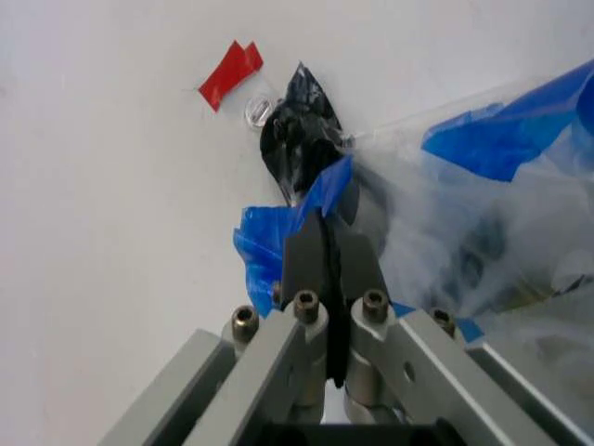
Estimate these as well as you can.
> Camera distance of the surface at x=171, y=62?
The surface at x=171, y=62 sits about 28.5 centimeters away.
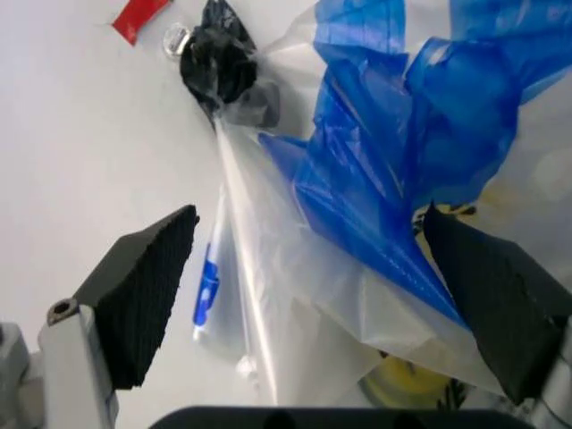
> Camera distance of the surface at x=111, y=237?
The surface at x=111, y=237 sits about 25.9 centimeters away.
